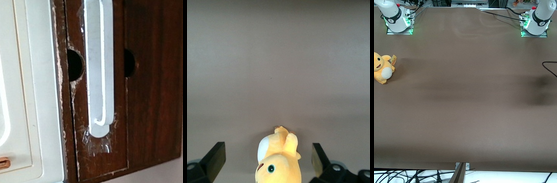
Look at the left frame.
- distance from camera to the long silver-white bar handle at pixel (100, 55)? Answer in cm. Format: JSON
- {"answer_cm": 33.4}
- distance from camera to the spot at (110, 174)? Answer in cm. Format: JSON
- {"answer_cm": 38.3}
- distance from camera to the spot at (143, 108)? Answer in cm. Format: JSON
- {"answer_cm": 39.3}
- distance from camera to the spot at (11, 65)? Answer in cm. Format: JSON
- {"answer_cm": 31.9}
- distance from camera to the spot at (15, 48)? Answer in cm. Format: JSON
- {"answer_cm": 31.8}
